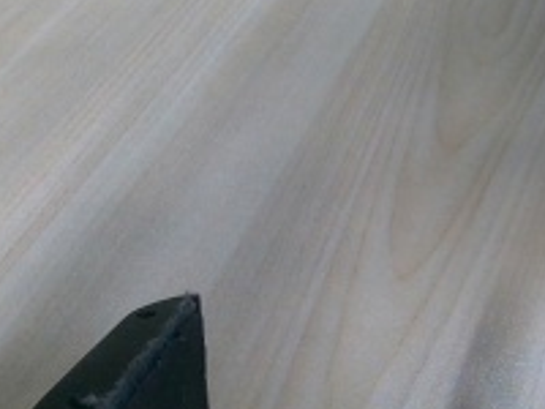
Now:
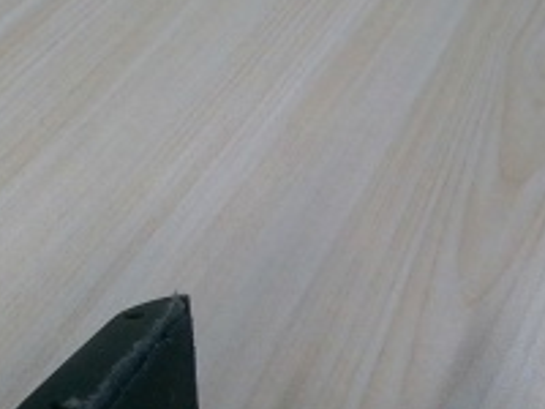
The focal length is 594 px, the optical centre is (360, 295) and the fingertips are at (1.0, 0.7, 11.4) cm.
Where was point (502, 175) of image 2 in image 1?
[439, 140]
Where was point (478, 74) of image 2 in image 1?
[413, 34]
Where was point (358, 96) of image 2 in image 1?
[283, 61]
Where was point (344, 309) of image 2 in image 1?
[266, 290]
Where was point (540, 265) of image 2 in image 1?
[479, 235]
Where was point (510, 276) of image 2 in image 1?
[446, 248]
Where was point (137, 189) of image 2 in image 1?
[39, 168]
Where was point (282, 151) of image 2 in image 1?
[198, 122]
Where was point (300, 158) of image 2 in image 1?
[219, 129]
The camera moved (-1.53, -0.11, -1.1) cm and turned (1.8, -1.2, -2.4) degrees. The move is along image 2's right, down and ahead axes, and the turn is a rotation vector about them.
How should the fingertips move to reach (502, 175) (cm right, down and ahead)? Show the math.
Match in image 1: (439, 140)
Lens distortion: small
Without the rotation = (439, 140) rotated by (-1.8, 1.2, 2.4) degrees = (457, 163)
Shift in x = 457 - 502 = -45 px
Pixels from centre = 457 - 360 = 97 px
Depth = (focal length × move right - pixels from centre × move ahead) / shift = (594 × (-1.53) - 97 × (-1.1)) / (-45) = (-908.82 - (-106.7)) / (-45) = -802.12 / (-45) = 17.8 cm
Right of the camera = (x - centre x) × depth / focal length = (502 - 360) × 17.8 / 594 = 4.3 cm
Down from the camera = (y - centre y) × depth / focal length = (175 - 295) × 17.8 / 594 = -3.6 cm
Offset = (right, down, depth) - fingertips = (4.3, -3.6, 17.8) - (1.0, 0.7, 11.4) = (3.3, -4.3, 6.4) cm
If I closed now, would that point be between the fingertips? no
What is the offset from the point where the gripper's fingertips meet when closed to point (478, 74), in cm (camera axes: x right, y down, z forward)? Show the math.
Match in image 1: (413, 34)
Lens distortion: small
Without the rotation = (413, 34) rotated by (-1.8, 1.2, 2.4) degrees = (435, 58)
Shift in x = 435 - 478 = -43 px
Pixels from centre = 435 - 360 = 75 px
Depth = (focal length × move right - pixels from centre × move ahead) / shift = (594 × (-1.53) - 75 × (-1.1)) / (-43) = (-908.82 - (-82.5)) / (-43) = -826.32 / (-43) = 19.2 cm
Right of the camera = (x - centre x) × depth / focal length = (478 - 360) × 19.2 / 594 = 3.8 cm
Down from the camera = (y - centre y) × depth / focal length = (74 - 295) × 19.2 / 594 = -7.1 cm
Offset = (right, down, depth) - fingertips = (3.8, -7.1, 19.2) - (1.0, 0.7, 11.4) = (2.8, -7.8, 7.8) cm
If I closed now, would that point be between the fingertips? no
